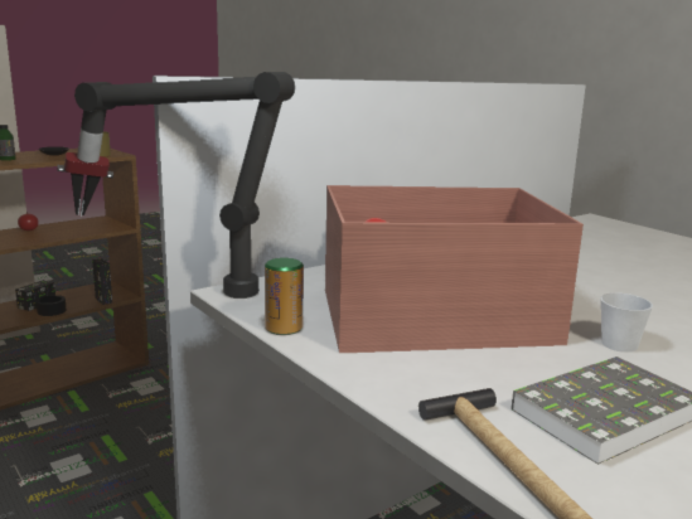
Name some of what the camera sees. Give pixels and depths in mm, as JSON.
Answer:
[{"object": "book", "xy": [606, 407], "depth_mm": 881}, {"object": "can", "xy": [284, 296], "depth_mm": 1145}, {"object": "hammer", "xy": [512, 457], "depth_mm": 786}, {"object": "cup", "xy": [623, 321], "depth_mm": 1101}]

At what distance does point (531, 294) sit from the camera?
111.0 centimetres

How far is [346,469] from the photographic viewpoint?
1902 mm

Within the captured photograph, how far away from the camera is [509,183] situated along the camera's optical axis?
2.009 meters

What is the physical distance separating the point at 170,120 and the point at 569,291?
0.826 metres

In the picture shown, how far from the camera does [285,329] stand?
45.77 inches

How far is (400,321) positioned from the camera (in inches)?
43.25

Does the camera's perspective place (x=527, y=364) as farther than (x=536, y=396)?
Yes

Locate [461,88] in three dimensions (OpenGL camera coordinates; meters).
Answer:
(0.313, 0.461, -1.790)

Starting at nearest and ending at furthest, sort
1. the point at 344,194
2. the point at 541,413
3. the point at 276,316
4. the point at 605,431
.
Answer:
the point at 605,431, the point at 541,413, the point at 276,316, the point at 344,194

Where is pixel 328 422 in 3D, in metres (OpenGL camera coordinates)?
(-0.046, -0.438, -1.815)

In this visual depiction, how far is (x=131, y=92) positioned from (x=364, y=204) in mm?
482

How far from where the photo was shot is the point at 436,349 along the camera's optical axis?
3.678ft

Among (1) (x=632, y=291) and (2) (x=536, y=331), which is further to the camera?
(1) (x=632, y=291)

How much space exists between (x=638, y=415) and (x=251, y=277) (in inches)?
30.35

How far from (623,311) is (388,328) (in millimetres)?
396

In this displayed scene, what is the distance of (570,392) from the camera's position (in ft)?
3.020

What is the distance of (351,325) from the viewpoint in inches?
42.95
